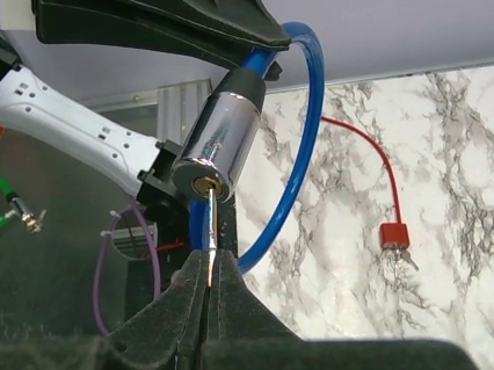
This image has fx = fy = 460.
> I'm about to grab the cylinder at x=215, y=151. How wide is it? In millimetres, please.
I'd say 23 millimetres.
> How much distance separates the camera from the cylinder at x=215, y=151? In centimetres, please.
Roughly 16.4 centimetres.
